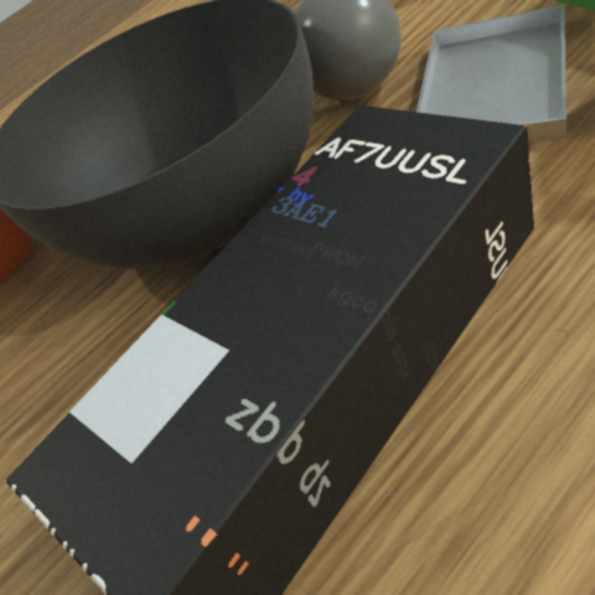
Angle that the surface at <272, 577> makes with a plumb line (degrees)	0°
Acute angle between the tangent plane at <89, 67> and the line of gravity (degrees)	1°
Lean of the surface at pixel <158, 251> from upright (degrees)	25°
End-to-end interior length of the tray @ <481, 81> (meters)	0.089 metres
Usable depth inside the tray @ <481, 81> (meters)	0.008 metres
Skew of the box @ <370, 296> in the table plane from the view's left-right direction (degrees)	51°
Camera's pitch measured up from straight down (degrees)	46°
